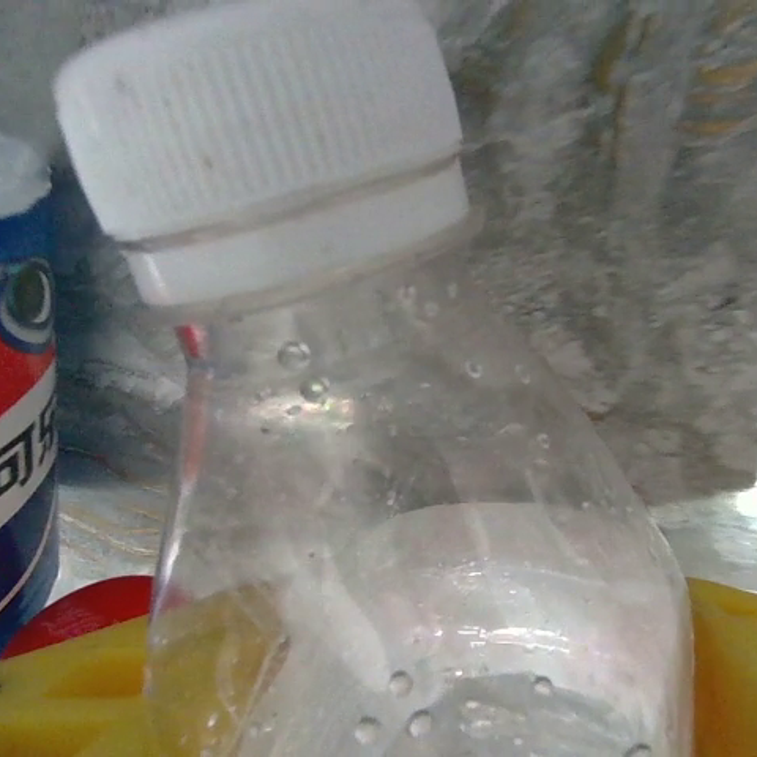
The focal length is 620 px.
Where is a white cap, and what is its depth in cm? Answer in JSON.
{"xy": [232, 114], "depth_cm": 5.5}
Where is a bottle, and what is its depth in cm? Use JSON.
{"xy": [8, 540], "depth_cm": 9.3}
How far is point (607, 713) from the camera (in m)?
0.07
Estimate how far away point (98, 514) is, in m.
0.13
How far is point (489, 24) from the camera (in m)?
0.08
